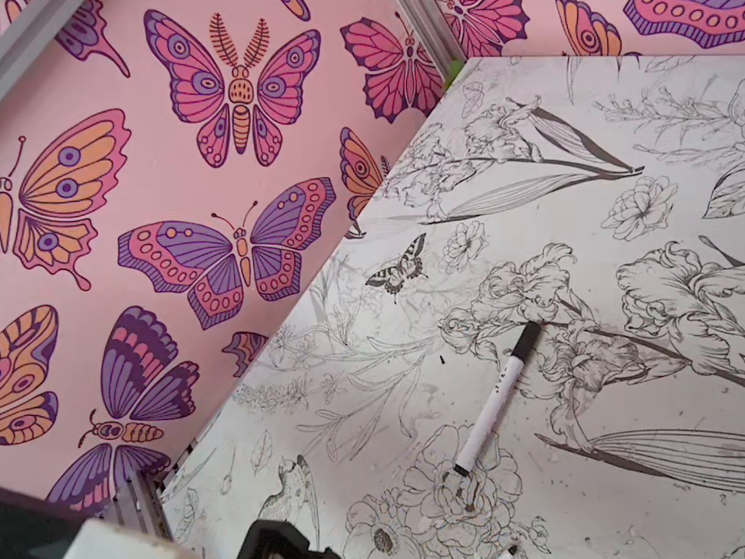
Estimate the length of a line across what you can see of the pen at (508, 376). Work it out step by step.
Actual span ≈ 13.8 cm
Edge pixels: (459, 474), (536, 323)
Span in pixels = √((536 − 459)² + (474 − 323)²) = 169 px
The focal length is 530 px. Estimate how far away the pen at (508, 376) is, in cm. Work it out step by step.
Depth = focal length × actual span / span in pixels = 530 × 13.8 / 169 = 43.3 cm
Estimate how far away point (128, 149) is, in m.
0.606
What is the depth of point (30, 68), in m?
0.534
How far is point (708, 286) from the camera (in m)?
0.393
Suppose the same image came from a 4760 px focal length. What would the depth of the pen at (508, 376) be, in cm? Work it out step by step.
Depth = focal length × actual span / span in pixels = 4760 × 13.8 / 169 = 388.7 cm
